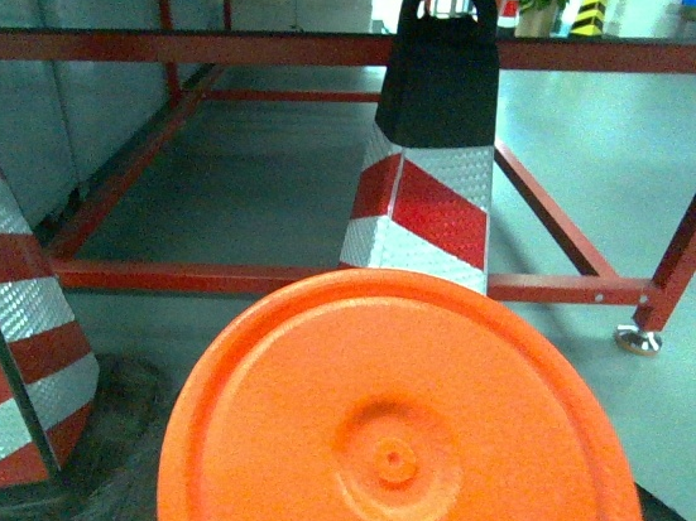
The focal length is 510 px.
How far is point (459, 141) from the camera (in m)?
0.49
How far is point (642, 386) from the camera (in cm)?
91.6
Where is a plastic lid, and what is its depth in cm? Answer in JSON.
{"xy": [401, 424], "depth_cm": 6.8}
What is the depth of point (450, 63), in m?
0.47
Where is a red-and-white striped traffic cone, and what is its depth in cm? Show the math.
Position in the image: (426, 143)
Edge pixels: (375, 111), (494, 135)
Span in the image = sqrt((494 - 375)^2 + (135 - 111)^2) = 121 px
Physical span ≈ 12.5 cm
Distance = focal length * physical span / span in the image = 510 * 12.5 / 121 = 52.7 cm
